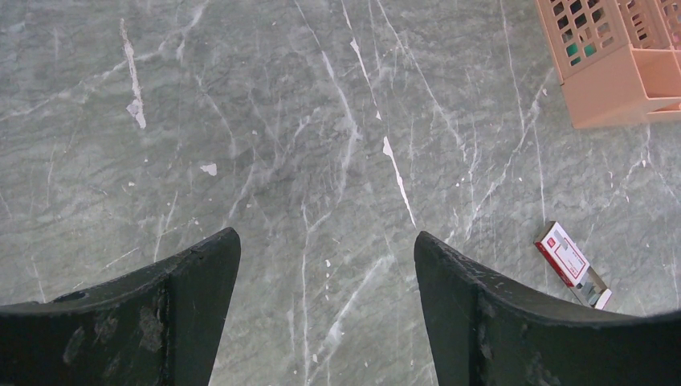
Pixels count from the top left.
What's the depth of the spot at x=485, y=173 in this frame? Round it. It's 16 inches away.
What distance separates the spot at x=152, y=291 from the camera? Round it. I'd estimate 3 inches.
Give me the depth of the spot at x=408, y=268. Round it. The spot at x=408, y=268 sits about 14 inches away.
